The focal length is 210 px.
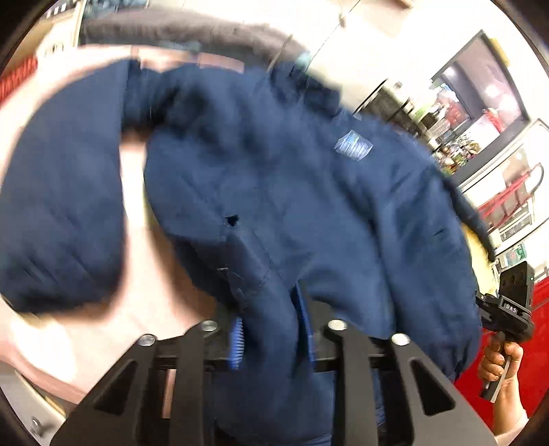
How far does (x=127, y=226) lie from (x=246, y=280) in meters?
0.148

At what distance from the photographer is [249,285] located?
0.289ft

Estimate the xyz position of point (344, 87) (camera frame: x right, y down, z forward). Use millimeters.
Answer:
(526, -1080, 1257)

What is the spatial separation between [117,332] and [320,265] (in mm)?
200

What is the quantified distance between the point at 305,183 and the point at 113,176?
22.2cm

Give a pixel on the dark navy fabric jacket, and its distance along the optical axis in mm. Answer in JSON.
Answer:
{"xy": [274, 178], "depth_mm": 244}

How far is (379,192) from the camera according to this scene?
318 millimetres

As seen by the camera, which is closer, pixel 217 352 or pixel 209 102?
pixel 217 352

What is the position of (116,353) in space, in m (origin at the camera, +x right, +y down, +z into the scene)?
(-0.128, 0.098, 0.112)

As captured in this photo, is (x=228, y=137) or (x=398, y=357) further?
(x=228, y=137)

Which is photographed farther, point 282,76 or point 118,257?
point 282,76

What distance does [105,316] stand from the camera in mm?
121

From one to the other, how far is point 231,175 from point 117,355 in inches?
8.02

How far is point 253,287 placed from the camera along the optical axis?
0.289 feet

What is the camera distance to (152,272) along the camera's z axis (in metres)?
0.159

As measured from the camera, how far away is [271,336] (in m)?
0.084

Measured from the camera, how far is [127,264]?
15.0cm

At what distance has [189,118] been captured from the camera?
7.79 inches
